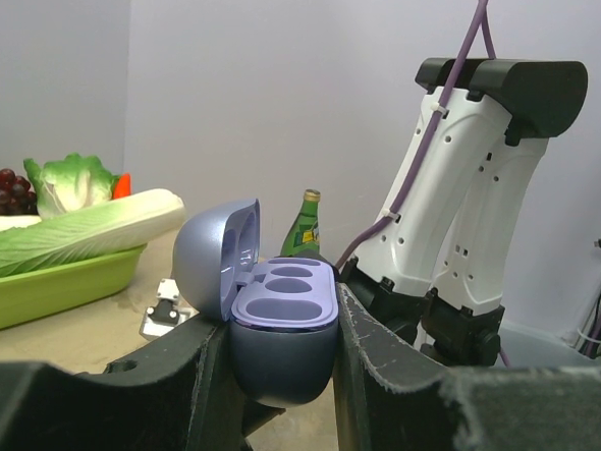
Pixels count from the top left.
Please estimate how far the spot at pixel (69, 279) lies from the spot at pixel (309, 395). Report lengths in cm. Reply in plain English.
Between the spot at pixel (69, 279) and the spot at pixel (309, 395), the distance is 49.7cm.
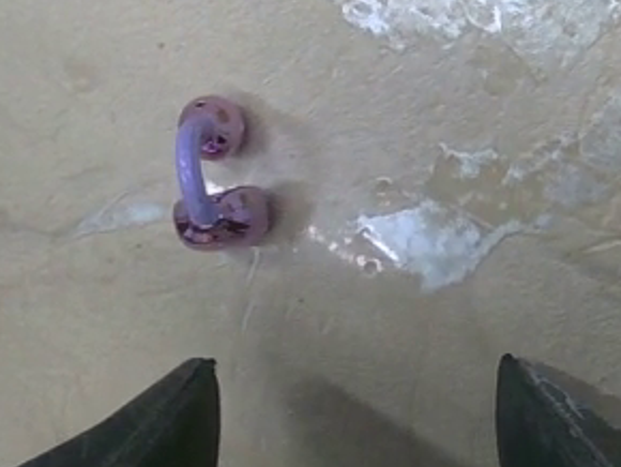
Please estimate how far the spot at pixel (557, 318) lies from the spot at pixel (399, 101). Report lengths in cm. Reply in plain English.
Between the spot at pixel (557, 318) and the spot at pixel (399, 101), the distance is 4.8cm.
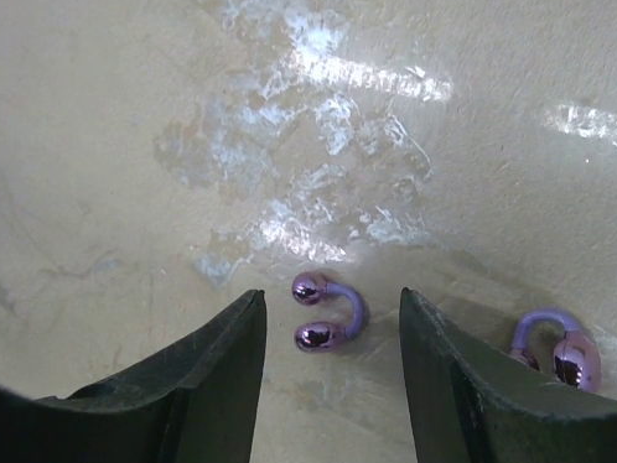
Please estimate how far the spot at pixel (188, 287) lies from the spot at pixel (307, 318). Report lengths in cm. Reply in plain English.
Between the spot at pixel (188, 287) and the spot at pixel (307, 318), the distance is 6.1cm.
